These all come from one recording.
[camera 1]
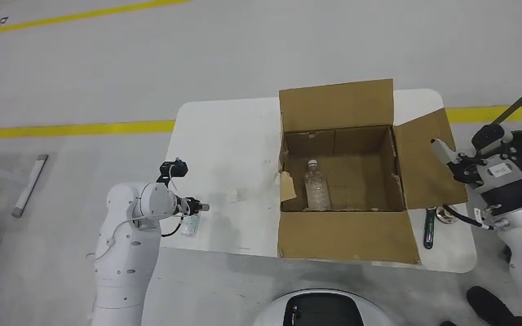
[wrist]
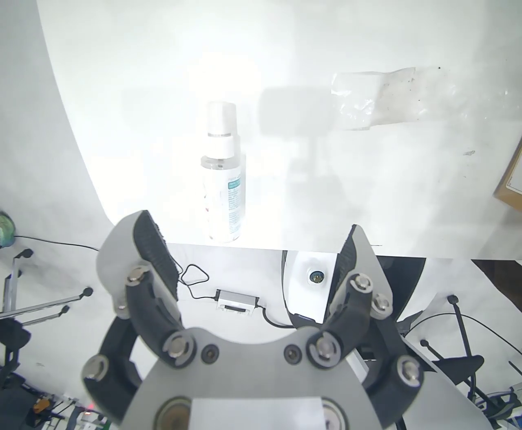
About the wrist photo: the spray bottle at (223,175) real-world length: 141 millimetres
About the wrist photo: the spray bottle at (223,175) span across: 37 millimetres
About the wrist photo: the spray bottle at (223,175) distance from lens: 184 millimetres
